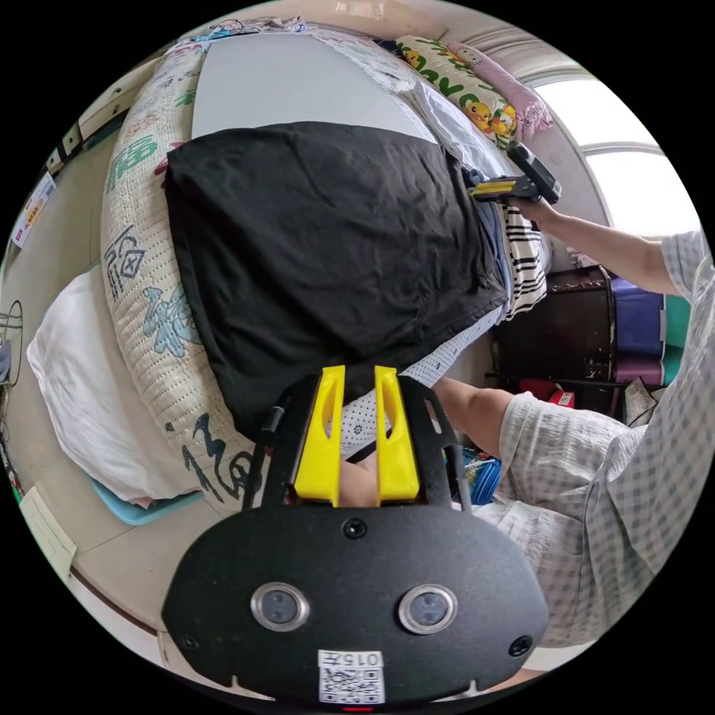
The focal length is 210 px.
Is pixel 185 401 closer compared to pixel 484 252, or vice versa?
pixel 185 401

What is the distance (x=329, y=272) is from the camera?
0.763ft

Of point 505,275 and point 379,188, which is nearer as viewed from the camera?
point 379,188

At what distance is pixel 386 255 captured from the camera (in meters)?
0.26

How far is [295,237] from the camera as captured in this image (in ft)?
0.69

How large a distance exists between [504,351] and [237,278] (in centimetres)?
177.6

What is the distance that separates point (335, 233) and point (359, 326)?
0.405ft

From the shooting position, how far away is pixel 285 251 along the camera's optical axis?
20.4 centimetres

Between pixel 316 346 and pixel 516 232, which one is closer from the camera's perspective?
pixel 316 346

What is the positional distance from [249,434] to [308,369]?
3.69 inches

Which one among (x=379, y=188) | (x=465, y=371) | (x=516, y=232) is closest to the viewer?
(x=379, y=188)

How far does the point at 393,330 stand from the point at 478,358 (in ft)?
4.74

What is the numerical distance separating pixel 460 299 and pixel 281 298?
299 mm

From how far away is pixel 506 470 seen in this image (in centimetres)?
38.0

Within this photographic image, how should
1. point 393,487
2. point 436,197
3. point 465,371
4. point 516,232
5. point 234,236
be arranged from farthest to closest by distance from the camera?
1. point 465,371
2. point 516,232
3. point 436,197
4. point 234,236
5. point 393,487

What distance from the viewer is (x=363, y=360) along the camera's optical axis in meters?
0.26

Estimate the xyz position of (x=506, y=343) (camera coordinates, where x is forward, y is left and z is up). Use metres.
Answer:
(1.394, -1.141, 0.164)

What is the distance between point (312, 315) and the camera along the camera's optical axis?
0.22 m

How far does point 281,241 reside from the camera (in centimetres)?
20.2

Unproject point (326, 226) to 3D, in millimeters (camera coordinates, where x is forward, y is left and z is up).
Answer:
(226, 42, 172)

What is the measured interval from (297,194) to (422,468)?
30.8 cm

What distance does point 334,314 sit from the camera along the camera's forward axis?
235 mm

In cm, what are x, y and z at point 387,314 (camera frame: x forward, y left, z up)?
(26.8, -3.6, 6.6)
